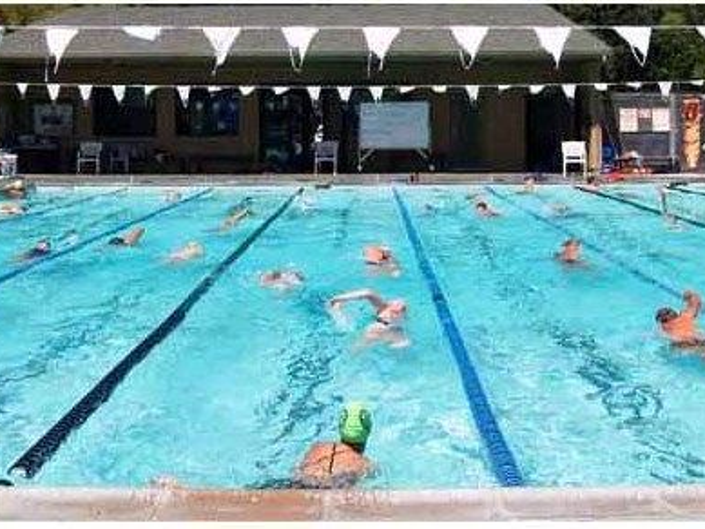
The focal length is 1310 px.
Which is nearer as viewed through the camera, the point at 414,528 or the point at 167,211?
the point at 414,528

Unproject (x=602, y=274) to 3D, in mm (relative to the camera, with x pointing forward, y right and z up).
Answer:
(11532, 2212, -88)

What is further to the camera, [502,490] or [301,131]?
[301,131]

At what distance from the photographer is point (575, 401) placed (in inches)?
254

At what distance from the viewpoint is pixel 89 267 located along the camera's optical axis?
482 inches

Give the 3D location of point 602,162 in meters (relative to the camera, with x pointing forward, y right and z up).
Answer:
(26.15, 5.02, 2.05)

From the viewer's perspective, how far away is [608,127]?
27056 mm

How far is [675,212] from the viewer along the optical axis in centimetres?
1771

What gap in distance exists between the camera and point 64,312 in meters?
9.51

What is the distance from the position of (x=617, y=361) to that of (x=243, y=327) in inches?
103

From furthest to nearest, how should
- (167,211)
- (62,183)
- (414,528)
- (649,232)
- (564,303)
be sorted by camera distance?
(62,183) > (167,211) > (649,232) > (564,303) > (414,528)

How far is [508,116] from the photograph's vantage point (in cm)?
2737

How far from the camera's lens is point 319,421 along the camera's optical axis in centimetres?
613

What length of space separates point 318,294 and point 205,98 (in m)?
17.6

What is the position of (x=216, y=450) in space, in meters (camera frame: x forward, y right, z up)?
(5.54, -0.58, -0.79)

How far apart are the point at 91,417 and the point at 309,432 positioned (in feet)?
3.36

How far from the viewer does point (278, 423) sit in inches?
238

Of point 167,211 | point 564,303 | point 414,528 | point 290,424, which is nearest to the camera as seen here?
point 414,528

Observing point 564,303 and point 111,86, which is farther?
point 111,86

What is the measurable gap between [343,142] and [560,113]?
183 inches

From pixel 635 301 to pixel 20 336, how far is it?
453 cm

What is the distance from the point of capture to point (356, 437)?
4.93 m

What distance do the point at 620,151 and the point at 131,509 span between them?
24369mm
